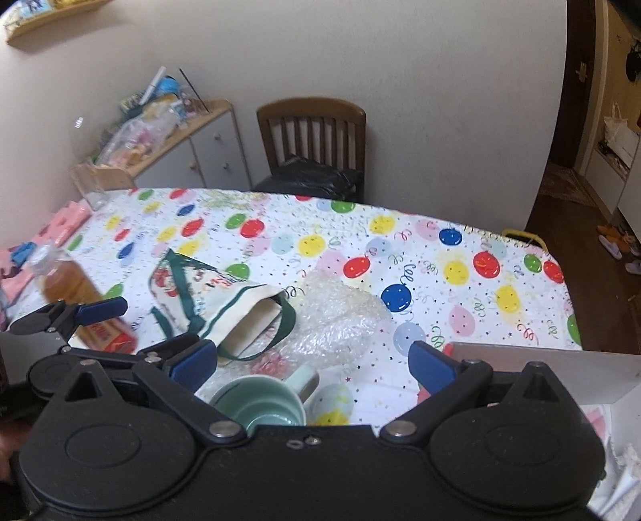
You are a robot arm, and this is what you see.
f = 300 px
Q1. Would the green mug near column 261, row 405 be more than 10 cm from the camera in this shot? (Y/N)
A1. Y

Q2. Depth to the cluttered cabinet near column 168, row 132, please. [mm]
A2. 812 mm

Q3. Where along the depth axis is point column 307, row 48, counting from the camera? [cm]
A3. 83.6 cm

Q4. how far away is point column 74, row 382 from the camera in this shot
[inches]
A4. 2.4 in

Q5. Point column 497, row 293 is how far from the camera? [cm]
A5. 34.8 cm

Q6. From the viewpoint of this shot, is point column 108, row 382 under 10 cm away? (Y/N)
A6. Y

